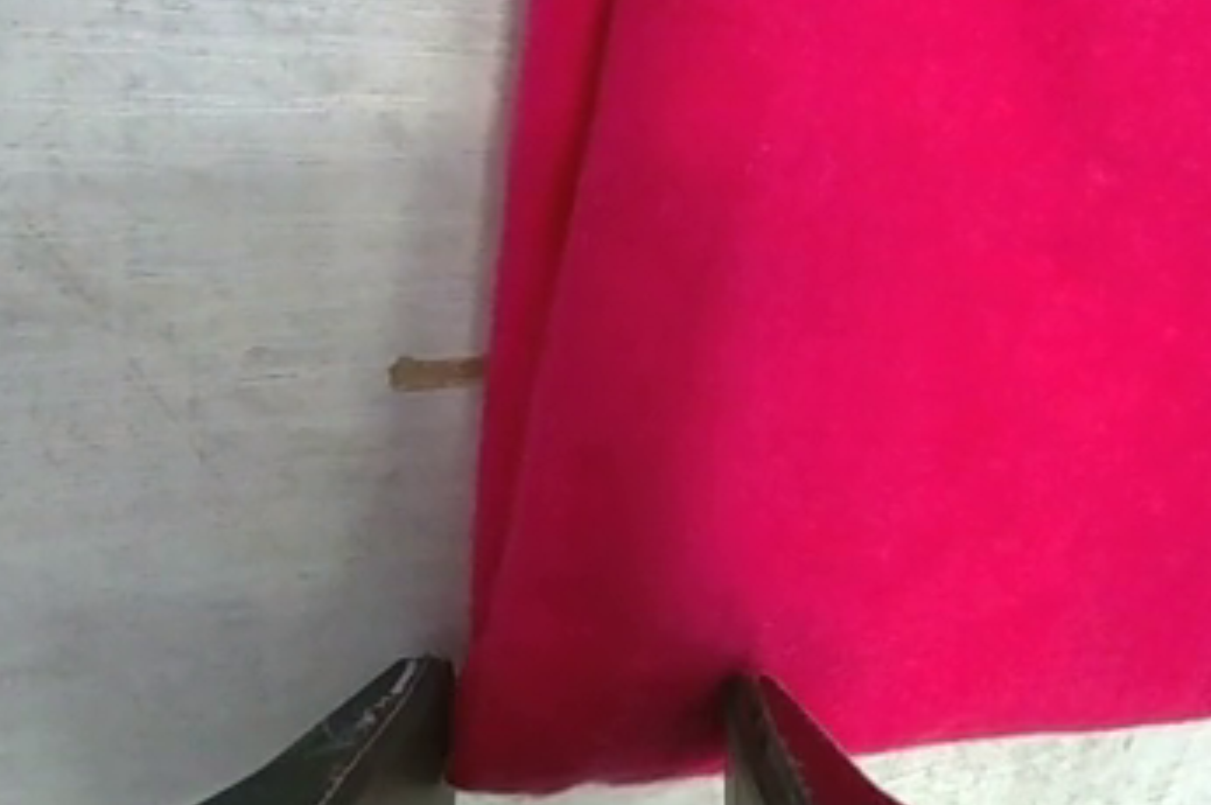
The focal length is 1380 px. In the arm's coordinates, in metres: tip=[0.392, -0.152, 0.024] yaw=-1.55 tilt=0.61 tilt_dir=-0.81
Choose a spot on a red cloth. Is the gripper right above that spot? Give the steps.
Red cloth: pixel (1132, 222)
Going straight down, the gripper lands at: (575, 692)
Offset right in the image ≈ 0.072 m
Offset up in the image ≈ 0.044 m
Image right, in the arm's axes = (cos(yaw), sin(yaw)) = (cos(-1.55), sin(-1.55)) = (0.021, -1.000)
Image up, in the arm's axes = (-sin(yaw), cos(yaw)) = (1.000, 0.021)
Move = offset right × image right + offset up × image up = 0.072 × (0.021, -1.000) + 0.044 × (1.000, 0.021) = (0.046, -0.071) m
Target = tip + move = (0.392, -0.152) + (0.046, -0.071) = (0.438, -0.223) m
Distance to move = √(0.046² + (-0.071)²) = 0.085 m
Lined up (within 0.02 m)? 0.085 ≥ 0.02, so no
